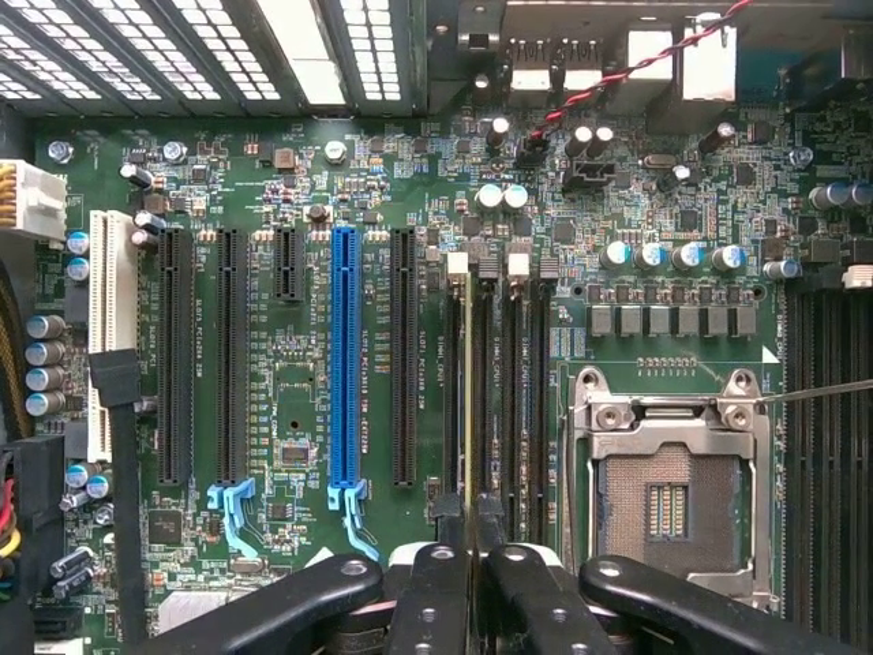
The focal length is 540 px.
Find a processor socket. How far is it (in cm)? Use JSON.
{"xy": [669, 498], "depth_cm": 19.3}
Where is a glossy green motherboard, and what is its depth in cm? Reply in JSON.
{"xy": [409, 179], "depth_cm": 19.6}
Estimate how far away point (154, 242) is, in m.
0.189
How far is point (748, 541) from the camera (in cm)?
19.4
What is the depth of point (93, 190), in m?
0.196
